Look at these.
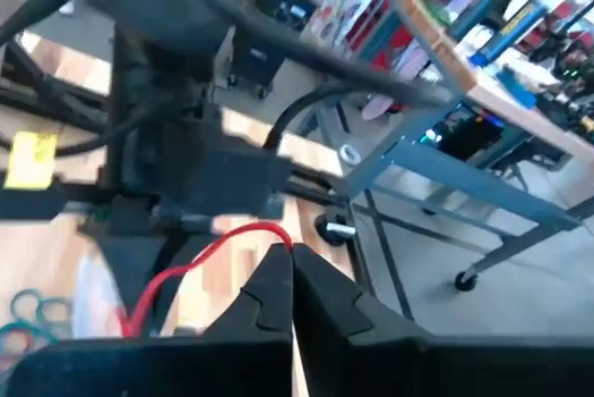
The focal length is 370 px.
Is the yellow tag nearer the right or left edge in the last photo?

Left

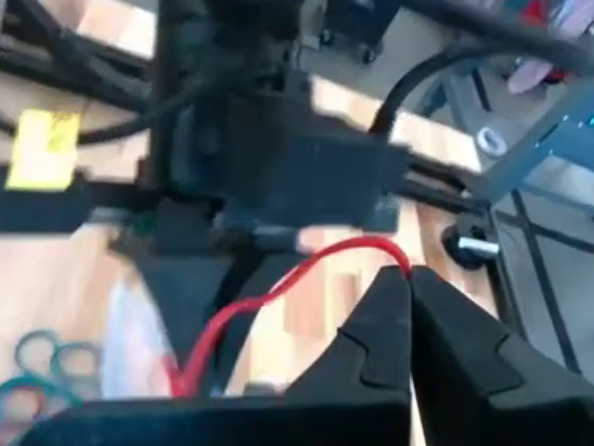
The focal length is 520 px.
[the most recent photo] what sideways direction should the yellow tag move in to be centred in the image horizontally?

Right

